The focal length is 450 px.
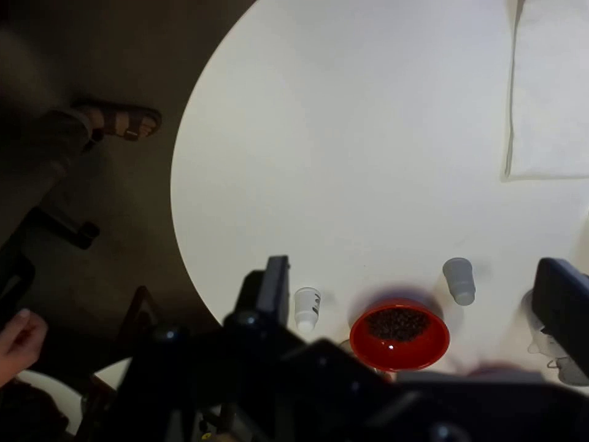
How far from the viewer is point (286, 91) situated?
59.4 cm

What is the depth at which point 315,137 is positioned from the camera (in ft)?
2.04

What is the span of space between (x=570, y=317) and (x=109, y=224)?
1904 mm

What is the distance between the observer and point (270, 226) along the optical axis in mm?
726

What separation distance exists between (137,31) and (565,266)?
58.22 inches

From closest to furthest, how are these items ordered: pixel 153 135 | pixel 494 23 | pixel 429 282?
pixel 494 23, pixel 429 282, pixel 153 135

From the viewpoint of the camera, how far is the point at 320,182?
0.66m

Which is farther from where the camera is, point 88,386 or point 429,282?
point 88,386

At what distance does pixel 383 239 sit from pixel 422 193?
100 millimetres

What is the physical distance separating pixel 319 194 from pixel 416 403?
0.60m

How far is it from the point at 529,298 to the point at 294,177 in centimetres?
43.8

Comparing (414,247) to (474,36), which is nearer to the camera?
(474,36)

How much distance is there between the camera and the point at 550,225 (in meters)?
0.64

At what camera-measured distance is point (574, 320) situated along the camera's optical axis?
0.432 feet

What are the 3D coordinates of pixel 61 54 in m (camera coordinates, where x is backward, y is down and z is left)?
(-1.460, -0.519, 0.724)

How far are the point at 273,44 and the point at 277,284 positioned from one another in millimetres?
491

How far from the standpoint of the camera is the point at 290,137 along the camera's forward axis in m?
0.63

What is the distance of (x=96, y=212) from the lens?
1821 millimetres

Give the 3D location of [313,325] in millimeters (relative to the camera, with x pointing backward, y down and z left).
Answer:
(-763, 178, -34)

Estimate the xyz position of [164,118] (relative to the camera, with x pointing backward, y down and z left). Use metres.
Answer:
(-1.542, -0.342, 0.433)

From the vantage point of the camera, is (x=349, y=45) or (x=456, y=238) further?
(x=456, y=238)

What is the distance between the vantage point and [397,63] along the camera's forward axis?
1.798 feet

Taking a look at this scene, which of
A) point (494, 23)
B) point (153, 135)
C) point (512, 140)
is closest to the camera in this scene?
point (494, 23)
